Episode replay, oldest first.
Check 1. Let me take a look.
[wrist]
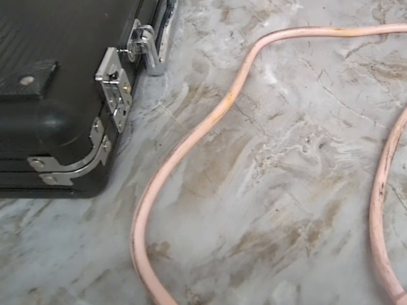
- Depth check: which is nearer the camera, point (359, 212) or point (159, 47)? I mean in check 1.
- Point (359, 212)
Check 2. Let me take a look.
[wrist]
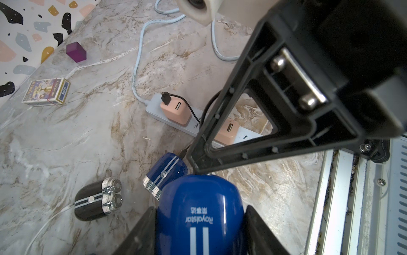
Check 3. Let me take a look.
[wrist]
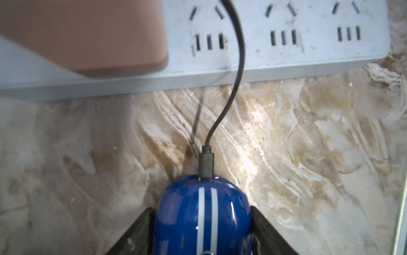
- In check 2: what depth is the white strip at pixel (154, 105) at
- Approx. 27.6cm
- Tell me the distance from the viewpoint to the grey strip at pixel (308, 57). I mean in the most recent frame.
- Approx. 8.0cm
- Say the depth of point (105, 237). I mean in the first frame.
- Approx. 19.8cm
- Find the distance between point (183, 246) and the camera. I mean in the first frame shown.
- Approx. 18.9cm
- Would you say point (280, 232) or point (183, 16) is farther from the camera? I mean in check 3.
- Point (280, 232)
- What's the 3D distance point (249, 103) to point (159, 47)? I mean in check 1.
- Approx. 8.4cm
